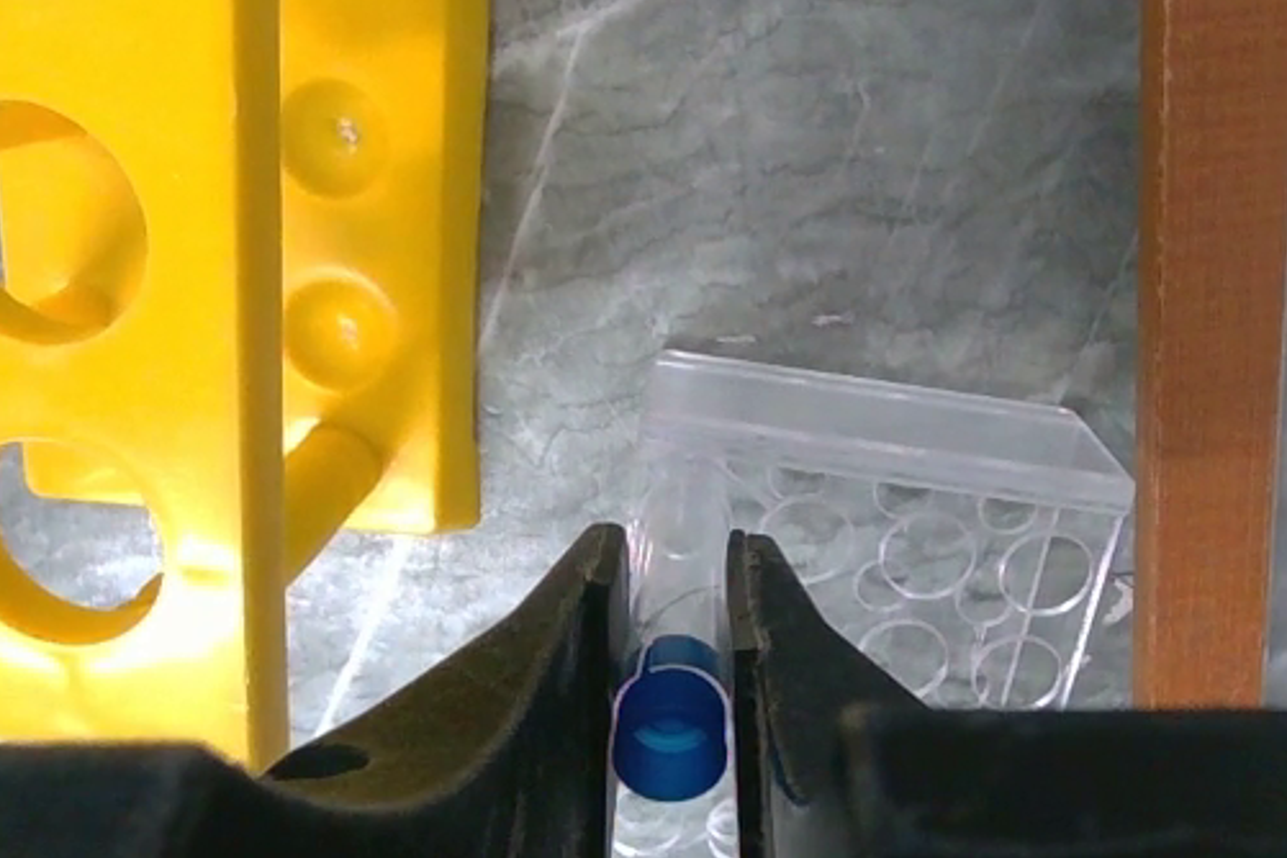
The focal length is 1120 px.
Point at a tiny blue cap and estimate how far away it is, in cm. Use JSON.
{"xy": [671, 705], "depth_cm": 11.9}
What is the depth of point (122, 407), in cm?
10.5
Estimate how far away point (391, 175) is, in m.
0.173
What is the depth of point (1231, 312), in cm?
16.9
